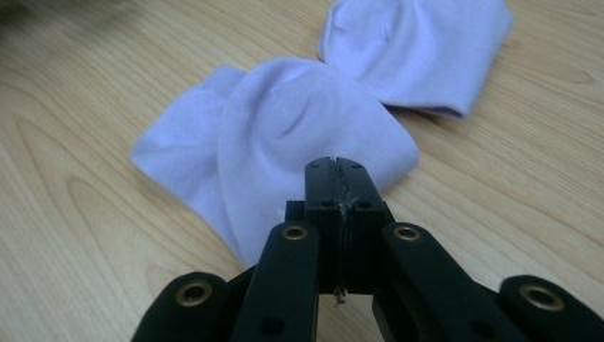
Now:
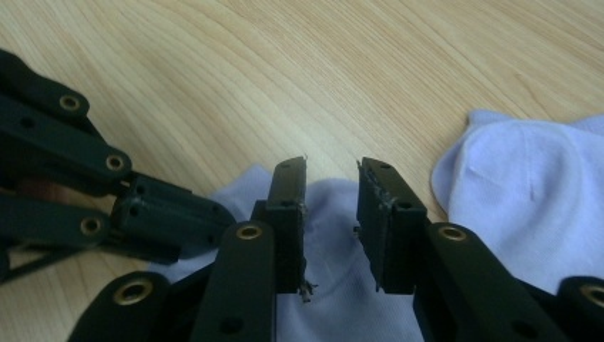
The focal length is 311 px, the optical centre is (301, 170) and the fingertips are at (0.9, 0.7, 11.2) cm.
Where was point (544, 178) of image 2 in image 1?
[393, 24]
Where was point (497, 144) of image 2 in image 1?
[355, 5]
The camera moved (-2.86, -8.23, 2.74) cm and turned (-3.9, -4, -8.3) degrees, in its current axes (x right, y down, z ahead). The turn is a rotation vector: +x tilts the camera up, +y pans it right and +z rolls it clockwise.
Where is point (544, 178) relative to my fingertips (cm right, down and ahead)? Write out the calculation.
Match in image 1: (393, 24)
Lens distortion: small
Corrected for the turn = (393, 24) rotated by (3.9, 4, 8.3) degrees = (444, 11)
Disparity in y = 11 - 178 = -167 px
Pixels from centre = 11 - 170 = -159 px
Depth = (focal length · move down - pixels from centre · move ahead) / disparity = (311 · (-8.23) - (-159) · 2.74) / (-167) = (-2559.53 - (-435.66)) / (-167) = -2123.87 / (-167) = 12.7 cm
Right of the camera ≈ 10.1 cm
Down from the camera ≈ 0.3 cm
From the fingertips = (right, down, depth) - fingertips = (10.1, 0.3, 12.7) - (0.9, 0.7, 11.2) = (9.2, -0.4, 1.5) cm
Would closing now pinch that exact spot? no
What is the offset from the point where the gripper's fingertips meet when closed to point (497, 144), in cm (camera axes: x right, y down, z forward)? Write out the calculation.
Match in image 1: (355, 5)
Lens distortion: small
Corrected for the turn = (355, 5) rotated by (3.9, 4, 8.3) degrees = (407, -15)
Disparity in y = -15 - 144 = -159 px
Pixels from centre = -15 - 170 = -185 px
Depth = (focal length · move down - pixels from centre · move ahead) / disparity = (311 · (-8.23) - (-185) · 2.74) / (-159) = (-2559.53 - (-506.9)) / (-159) = -2052.63 / (-159) = 12.9 cm
Right of the camera = (x - centre x) · depth / focal length = (497 - 301) · 12.9 / 311 = 8.1 cm
Down from the camera = (y - centre y) · depth / focal length = (144 - 170) · 12.9 / 311 = -1.1 cm
From the fingertips = (right, down, depth) - fingertips = (8.1, -1.1, 12.9) - (0.9, 0.7, 11.2) = (7.2, -1.8, 1.7) cm
Would closing now pinch that exact spot? no
